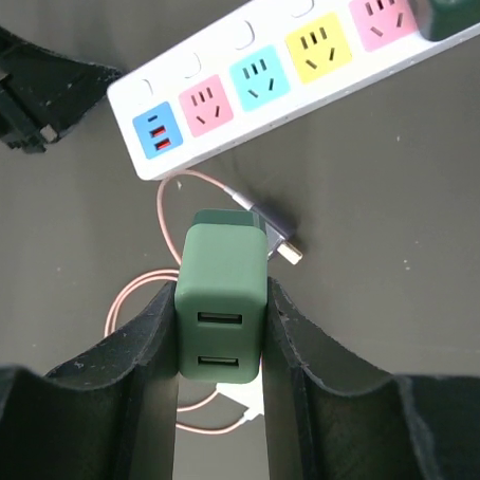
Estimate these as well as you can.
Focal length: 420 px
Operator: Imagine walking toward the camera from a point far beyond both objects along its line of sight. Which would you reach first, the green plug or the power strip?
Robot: the power strip
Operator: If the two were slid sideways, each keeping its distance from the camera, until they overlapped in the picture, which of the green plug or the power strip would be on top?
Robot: the green plug
